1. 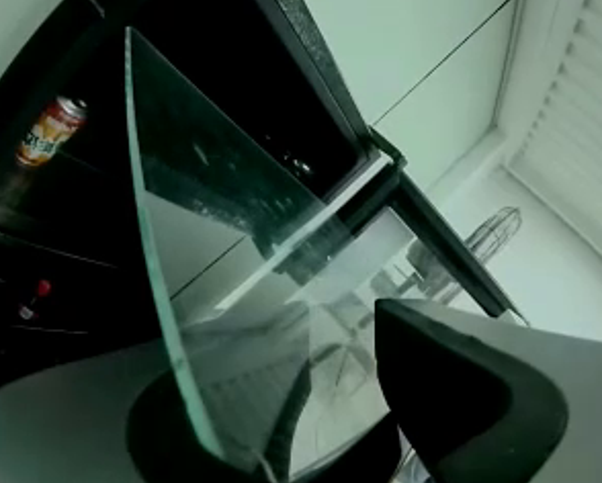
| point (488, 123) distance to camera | 2.27 metres |
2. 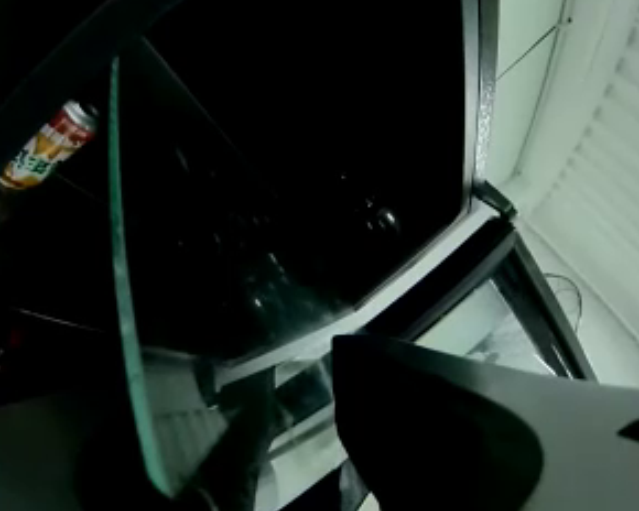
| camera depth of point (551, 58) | 1.44 metres |
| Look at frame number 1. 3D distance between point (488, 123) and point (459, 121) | 0.75 metres |
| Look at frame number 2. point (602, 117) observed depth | 1.70 metres |
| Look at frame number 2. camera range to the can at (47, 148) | 0.22 metres |
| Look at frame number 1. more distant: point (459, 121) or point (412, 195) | point (459, 121) |
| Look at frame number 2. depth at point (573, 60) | 1.39 metres |
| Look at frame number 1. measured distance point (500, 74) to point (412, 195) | 2.12 metres |
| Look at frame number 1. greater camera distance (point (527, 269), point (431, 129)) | point (527, 269) |
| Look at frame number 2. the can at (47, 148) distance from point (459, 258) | 0.39 metres |
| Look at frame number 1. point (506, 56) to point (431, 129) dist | 0.81 metres |
